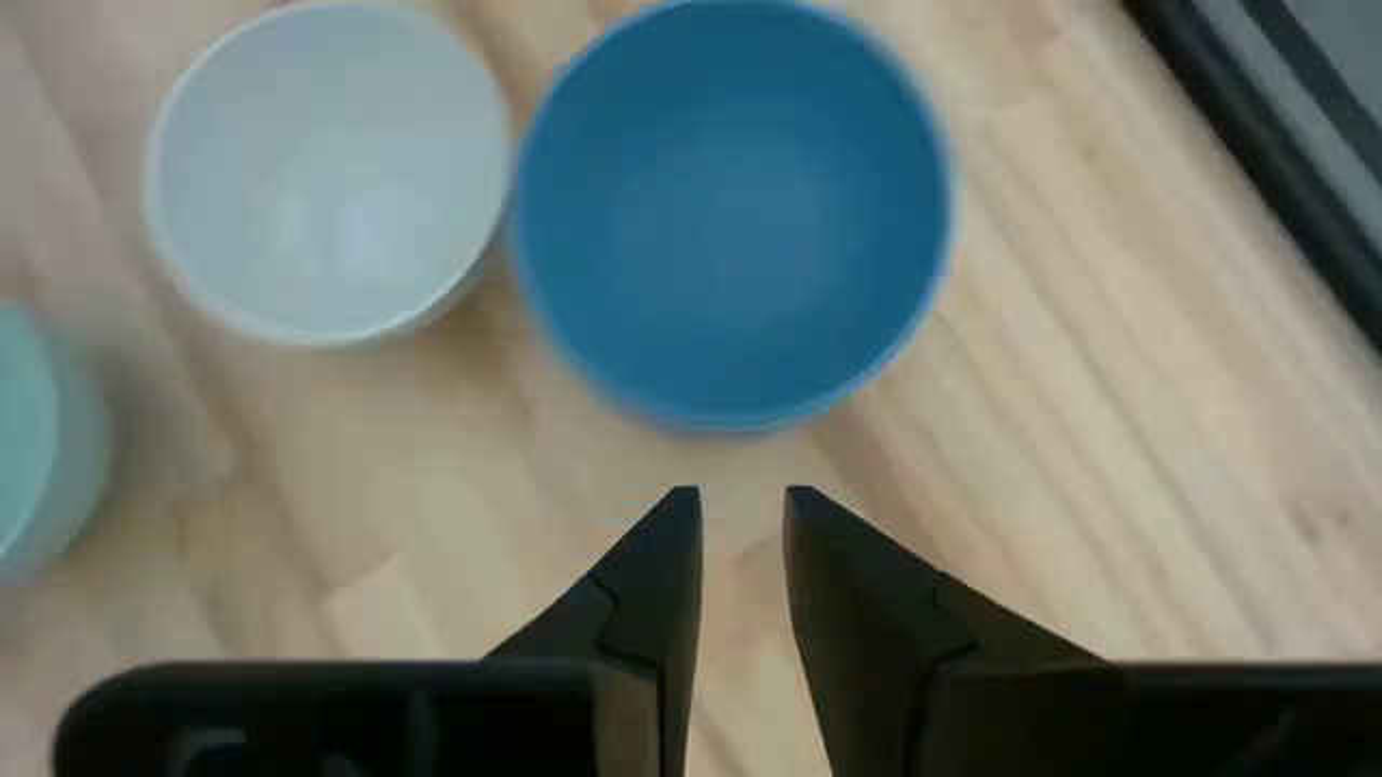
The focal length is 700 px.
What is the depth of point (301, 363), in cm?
35.1
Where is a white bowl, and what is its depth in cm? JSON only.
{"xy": [329, 171], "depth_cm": 34.1}
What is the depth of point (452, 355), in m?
0.353
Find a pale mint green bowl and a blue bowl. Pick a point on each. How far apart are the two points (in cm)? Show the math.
Pale mint green bowl: pixel (55, 419), depth ≈ 27.2 cm
Blue bowl: pixel (730, 212), depth ≈ 28.1 cm
Offset in the image plane ≈ 27.8 cm
Depth offset = 28.1 - 27.2 = 0.9 cm
Total distance = √(offset in the image plane² + depth offset²) = √(27.8² + 0.9²) = 27.8 cm
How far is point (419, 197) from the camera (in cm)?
34.6
